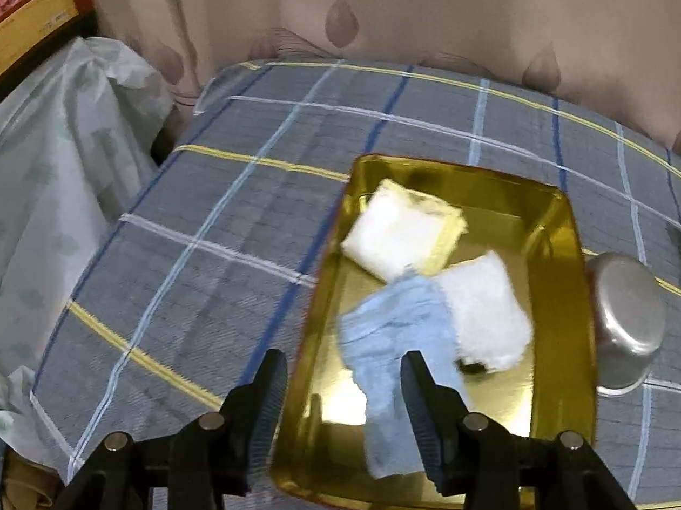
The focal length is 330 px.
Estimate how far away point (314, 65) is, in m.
0.422
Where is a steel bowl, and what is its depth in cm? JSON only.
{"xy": [624, 322], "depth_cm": 16.8}
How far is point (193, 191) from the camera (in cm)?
30.4
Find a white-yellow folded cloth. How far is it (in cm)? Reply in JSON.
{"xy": [402, 230], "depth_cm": 23.0}
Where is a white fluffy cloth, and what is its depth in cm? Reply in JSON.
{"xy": [489, 317], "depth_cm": 17.4}
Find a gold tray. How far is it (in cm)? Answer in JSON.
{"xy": [572, 274], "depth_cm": 19.3}
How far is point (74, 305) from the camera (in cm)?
24.3
